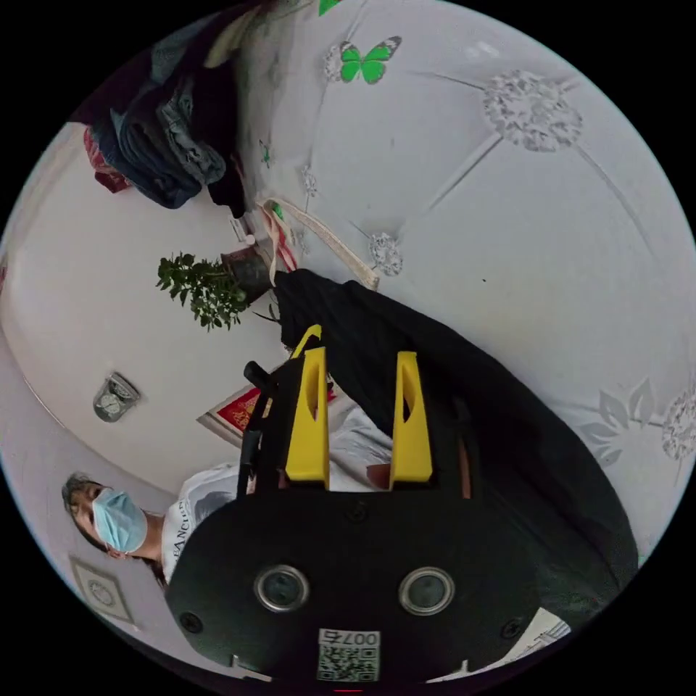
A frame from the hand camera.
**Can you tell how far the spot at (368, 212) is from the camera? Tell me briefly.**
0.119 m from the camera.

**Can you tell how far the spot at (346, 179) is from the camera? Tell me briefly.**
0.113 m from the camera.

**Can you tell how far the spot at (414, 206) is from the camera? Tell me briefly.**
0.085 m from the camera.

**Can you tell how far the spot at (289, 196) is from the camera? Tell me briefly.**
0.215 m from the camera.

